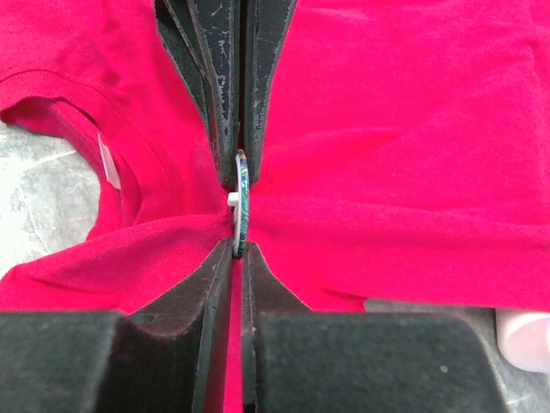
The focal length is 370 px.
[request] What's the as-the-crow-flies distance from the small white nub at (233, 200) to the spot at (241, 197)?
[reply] ~4 mm
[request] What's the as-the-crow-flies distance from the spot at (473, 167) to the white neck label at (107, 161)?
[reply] ~264 mm
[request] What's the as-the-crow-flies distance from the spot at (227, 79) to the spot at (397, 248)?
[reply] ~149 mm
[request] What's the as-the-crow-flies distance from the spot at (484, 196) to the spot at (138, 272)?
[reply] ~252 mm
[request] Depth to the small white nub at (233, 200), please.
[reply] 137 mm.
